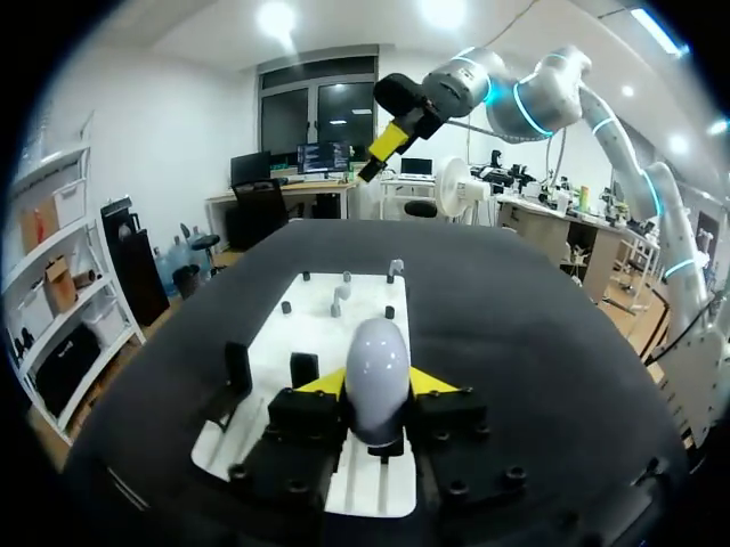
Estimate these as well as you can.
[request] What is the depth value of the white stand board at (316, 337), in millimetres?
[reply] I'd say 232 millimetres.
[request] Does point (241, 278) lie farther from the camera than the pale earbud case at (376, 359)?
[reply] Yes.
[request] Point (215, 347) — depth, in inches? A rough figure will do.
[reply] Estimated at 8 inches.
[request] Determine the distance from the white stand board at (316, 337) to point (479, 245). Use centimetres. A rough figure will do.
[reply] approx 41 centimetres
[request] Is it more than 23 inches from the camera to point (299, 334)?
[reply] No.
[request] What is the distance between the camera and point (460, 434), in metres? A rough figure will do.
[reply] Looks like 0.07 metres.
